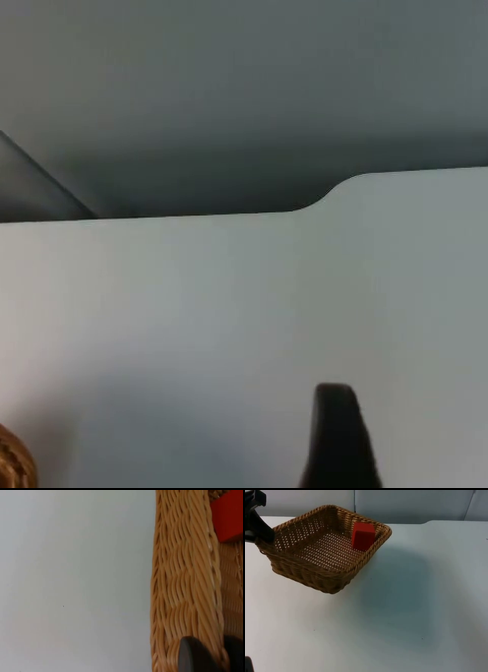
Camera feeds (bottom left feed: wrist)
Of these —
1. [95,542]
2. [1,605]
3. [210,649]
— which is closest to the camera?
[210,649]

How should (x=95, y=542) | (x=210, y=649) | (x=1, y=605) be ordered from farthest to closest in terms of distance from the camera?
(x=95, y=542) > (x=1, y=605) > (x=210, y=649)

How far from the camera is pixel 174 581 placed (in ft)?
0.540

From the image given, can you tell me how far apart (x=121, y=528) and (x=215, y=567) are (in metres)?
0.191

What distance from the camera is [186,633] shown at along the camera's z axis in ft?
0.454

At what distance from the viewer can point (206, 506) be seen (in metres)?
0.153

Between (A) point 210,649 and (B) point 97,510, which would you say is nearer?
(A) point 210,649

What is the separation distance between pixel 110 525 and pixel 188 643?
22.1cm

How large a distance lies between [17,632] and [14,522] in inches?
4.30

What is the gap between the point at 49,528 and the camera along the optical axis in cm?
25.5

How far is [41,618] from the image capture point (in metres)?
0.234

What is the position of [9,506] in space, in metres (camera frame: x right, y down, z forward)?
(-0.115, -0.080, 0.238)

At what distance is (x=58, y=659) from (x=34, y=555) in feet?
0.358

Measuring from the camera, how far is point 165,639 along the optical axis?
0.524 feet

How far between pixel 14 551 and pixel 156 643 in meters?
0.166

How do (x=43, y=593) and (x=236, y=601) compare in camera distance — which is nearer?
(x=236, y=601)

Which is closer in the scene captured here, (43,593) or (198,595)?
(198,595)

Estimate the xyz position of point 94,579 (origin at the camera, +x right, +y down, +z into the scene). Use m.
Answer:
(-0.032, -0.007, 0.271)

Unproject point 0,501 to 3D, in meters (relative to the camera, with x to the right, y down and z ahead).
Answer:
(-0.122, -0.084, 0.234)

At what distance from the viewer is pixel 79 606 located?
0.839ft

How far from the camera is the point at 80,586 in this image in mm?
261

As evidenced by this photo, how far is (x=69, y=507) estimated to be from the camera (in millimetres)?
272

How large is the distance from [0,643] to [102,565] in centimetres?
13.3
